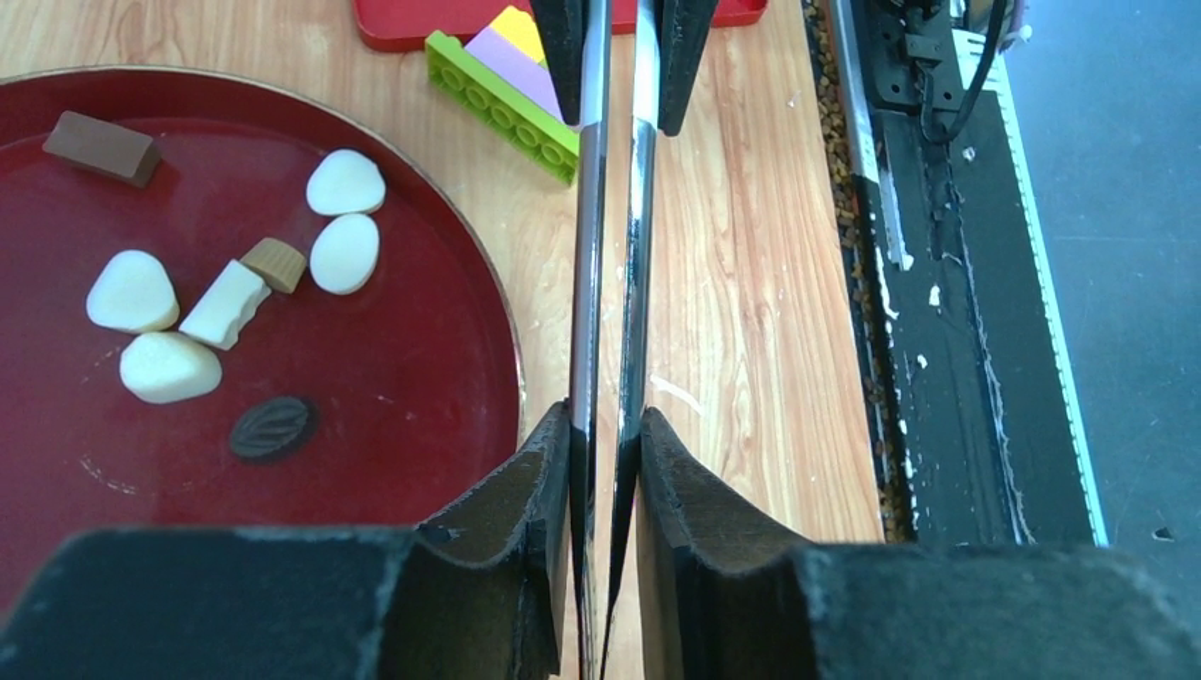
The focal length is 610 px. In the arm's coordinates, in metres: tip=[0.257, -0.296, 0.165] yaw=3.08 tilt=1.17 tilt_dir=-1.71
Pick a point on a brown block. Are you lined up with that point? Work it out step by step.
Brown block: pixel (102, 148)
Spot straight below the gripper: (605, 417)
Offset right in the image ≈ -0.201 m
Offset up in the image ≈ 0.128 m
Image right, in the arm's axes = (cos(yaw), sin(yaw)) = (cos(3.08), sin(3.08)) = (-0.998, 0.062)
Image up, in the arm's axes = (-sin(yaw), cos(yaw)) = (-0.062, -0.998)
Move = offset right * image right + offset up * image up = -0.201 * (-0.998, 0.062) + 0.128 * (-0.062, -0.998) = (0.193, -0.140) m
Goal = tip + move = (0.257, -0.296) + (0.193, -0.140) = (0.450, -0.436) m
Distance to move = sqrt(0.193^2 + (-0.140)^2) = 0.238 m
Lined up (within 0.02 m)? 0.238 >= 0.02, so no
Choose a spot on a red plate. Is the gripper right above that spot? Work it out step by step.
Red plate: pixel (398, 353)
Spot straight below the gripper: (605, 417)
Offset right in the image ≈ -0.072 m
Offset up in the image ≈ 0.050 m
Image right, in the arm's axes = (cos(yaw), sin(yaw)) = (cos(3.08), sin(3.08)) = (-0.998, 0.062)
Image up, in the arm's axes = (-sin(yaw), cos(yaw)) = (-0.062, -0.998)
Move = offset right * image right + offset up * image up = -0.072 * (-0.998, 0.062) + 0.050 * (-0.062, -0.998) = (0.069, -0.054) m
Goal = tip + move = (0.257, -0.296) + (0.069, -0.054) = (0.326, -0.350) m
Distance to move = sqrt(0.069^2 + (-0.054)^2) = 0.088 m
Lined up (within 0.02 m)? 0.088 >= 0.02, so no
